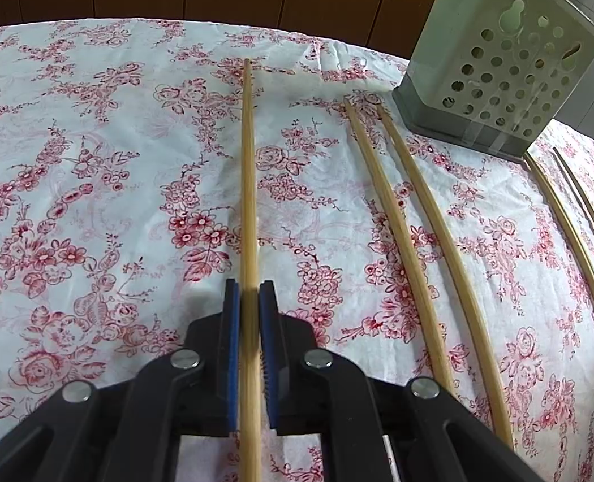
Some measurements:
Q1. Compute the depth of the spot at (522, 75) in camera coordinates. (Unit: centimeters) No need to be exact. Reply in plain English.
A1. The camera is 19 cm from the spot at (522, 75).

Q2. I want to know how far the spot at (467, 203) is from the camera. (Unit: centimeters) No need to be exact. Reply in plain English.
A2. Roughly 20 cm.

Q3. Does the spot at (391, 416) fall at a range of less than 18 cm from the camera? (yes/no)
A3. yes

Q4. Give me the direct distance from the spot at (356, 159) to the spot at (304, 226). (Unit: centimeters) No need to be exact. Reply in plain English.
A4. I get 6 cm.

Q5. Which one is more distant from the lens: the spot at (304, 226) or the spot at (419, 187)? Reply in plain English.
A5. It would be the spot at (419, 187).

